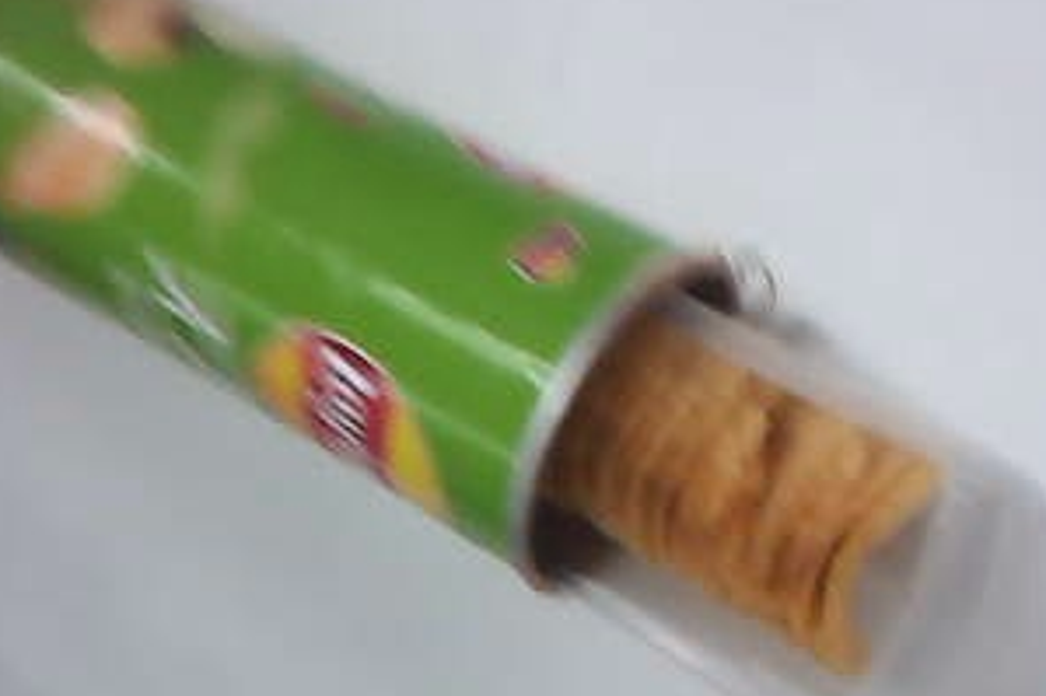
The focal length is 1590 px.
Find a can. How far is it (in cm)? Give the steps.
Location: (334, 250)
Edge pixels: (109, 312), (273, 39)
Size in the image = √((273 - 109)² + (312 - 39)²) = 318 px
Real size ≈ 6.0 cm
Distance from the camera = focal length × real size / size in the image = 1590 × 6.0 / 318 = 30.0 cm
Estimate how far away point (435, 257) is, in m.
0.272
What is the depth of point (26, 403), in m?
0.385
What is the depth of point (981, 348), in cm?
32.1
